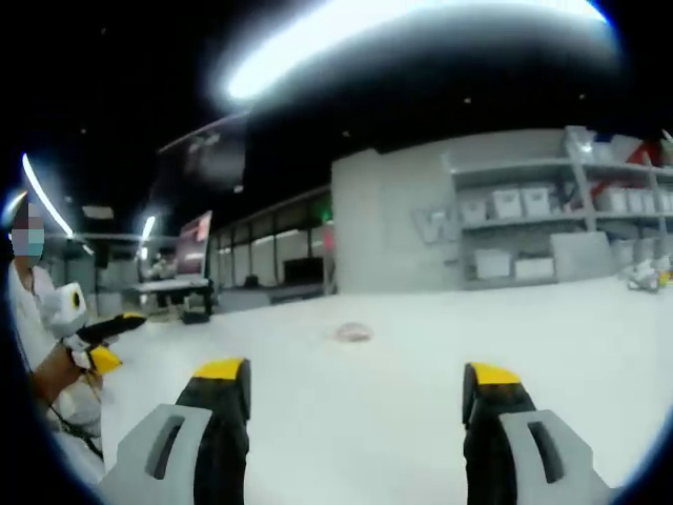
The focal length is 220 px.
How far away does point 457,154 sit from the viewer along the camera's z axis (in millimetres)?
2550

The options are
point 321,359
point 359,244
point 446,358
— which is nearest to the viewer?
point 446,358

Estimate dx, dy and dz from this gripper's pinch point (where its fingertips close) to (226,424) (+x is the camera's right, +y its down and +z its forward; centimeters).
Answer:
(-5.6, 0.4, -7.2)

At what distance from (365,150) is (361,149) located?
0.090 meters

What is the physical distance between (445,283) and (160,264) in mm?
4952

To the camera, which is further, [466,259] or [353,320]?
[466,259]

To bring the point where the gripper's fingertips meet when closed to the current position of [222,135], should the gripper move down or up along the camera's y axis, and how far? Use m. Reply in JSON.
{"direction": "up", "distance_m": 0.560}

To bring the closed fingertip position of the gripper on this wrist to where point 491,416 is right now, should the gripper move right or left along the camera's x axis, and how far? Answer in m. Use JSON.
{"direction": "right", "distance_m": 0.039}

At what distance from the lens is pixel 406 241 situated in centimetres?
285.8

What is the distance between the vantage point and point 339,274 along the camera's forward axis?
3.417 meters

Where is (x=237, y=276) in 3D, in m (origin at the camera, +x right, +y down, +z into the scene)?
(-2.773, 0.342, 4.917)

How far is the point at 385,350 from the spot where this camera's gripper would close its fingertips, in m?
0.254

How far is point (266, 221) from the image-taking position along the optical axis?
4612 mm

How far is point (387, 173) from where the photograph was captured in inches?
120.24

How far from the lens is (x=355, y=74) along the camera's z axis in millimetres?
1912

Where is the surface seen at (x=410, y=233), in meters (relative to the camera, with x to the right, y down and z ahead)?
(0.777, -0.380, 2.832)

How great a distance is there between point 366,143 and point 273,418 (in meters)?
3.754

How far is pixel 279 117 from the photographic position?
8.251 ft

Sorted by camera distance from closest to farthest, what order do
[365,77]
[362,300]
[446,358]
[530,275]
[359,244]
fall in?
[446,358] → [362,300] → [530,275] → [365,77] → [359,244]

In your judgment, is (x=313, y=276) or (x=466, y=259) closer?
(x=466, y=259)

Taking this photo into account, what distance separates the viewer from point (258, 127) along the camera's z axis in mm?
2642

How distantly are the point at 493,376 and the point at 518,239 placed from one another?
8.589 feet

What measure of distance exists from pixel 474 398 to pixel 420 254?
2.817 m

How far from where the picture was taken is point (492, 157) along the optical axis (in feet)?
7.548

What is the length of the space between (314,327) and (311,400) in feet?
1.158

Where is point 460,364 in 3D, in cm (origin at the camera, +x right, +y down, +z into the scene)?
(15.0, 14.1, 25.8)

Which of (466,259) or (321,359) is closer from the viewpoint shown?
(321,359)
